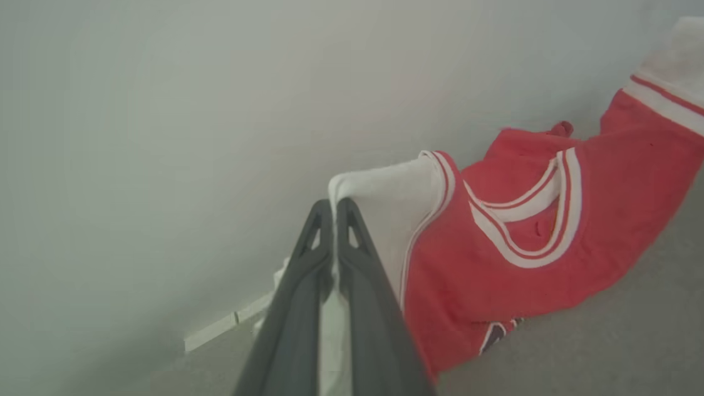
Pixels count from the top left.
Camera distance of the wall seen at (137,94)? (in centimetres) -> 28.1 centimetres
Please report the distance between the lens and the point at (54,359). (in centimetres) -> 41.8 centimetres
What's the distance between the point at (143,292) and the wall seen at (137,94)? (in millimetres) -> 288 millimetres
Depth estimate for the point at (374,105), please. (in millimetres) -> 368 millimetres
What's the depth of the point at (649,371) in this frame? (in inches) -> 7.3 inches
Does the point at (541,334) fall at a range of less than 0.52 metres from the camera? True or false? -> true
